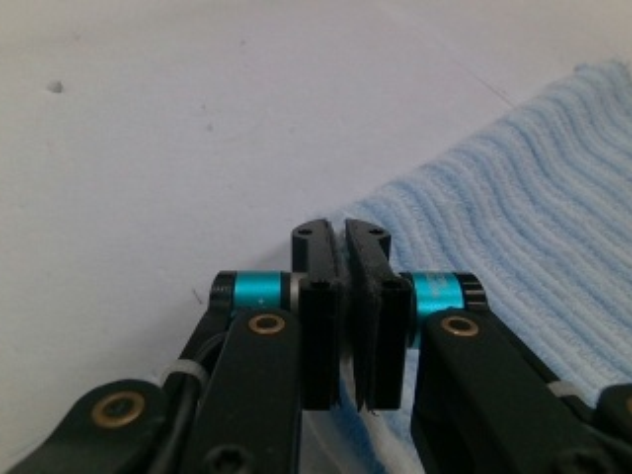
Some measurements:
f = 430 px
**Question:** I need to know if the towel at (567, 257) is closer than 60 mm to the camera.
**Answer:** No.

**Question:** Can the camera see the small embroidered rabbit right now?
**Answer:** No.

